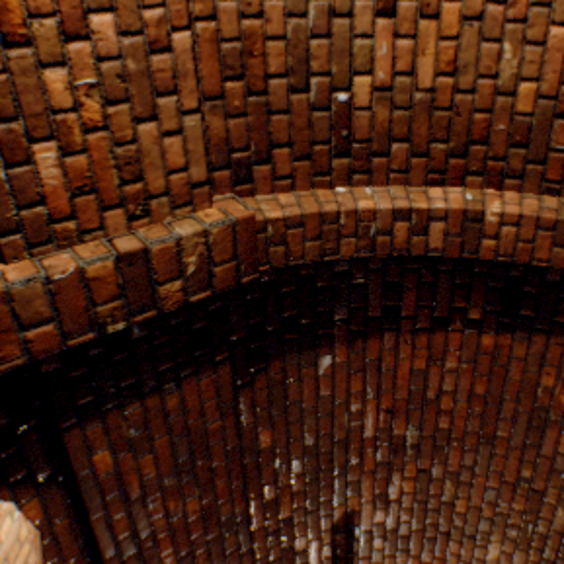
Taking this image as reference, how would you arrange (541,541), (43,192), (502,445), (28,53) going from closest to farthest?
1. (28,53)
2. (43,192)
3. (502,445)
4. (541,541)

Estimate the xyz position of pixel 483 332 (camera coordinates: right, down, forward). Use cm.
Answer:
(114, 28, 339)

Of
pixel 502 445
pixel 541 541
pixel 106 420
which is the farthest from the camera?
pixel 541 541

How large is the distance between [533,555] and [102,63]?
4.03 meters

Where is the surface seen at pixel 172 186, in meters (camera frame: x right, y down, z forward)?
(-0.42, -0.40, 2.65)

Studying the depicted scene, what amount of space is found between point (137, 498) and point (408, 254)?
6.05 ft

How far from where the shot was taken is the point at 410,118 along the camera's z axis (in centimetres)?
280

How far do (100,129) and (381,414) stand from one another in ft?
7.77

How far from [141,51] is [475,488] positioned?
3.34 metres

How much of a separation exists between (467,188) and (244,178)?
107 centimetres

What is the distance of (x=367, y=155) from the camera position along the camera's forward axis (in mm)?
2911

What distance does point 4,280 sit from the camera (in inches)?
93.6

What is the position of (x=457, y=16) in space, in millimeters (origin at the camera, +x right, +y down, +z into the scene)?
(753, -1134, 2539)

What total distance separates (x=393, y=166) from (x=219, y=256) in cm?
93

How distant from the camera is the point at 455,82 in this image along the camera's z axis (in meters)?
2.69

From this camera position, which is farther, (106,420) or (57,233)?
(106,420)

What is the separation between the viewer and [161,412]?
3.18 m

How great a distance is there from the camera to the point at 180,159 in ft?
8.56

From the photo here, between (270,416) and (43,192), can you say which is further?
(270,416)

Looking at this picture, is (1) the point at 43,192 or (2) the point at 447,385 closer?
(1) the point at 43,192

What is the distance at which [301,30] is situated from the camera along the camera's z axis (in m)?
2.59

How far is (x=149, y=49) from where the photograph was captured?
235 centimetres

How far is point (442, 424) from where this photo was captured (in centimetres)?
384
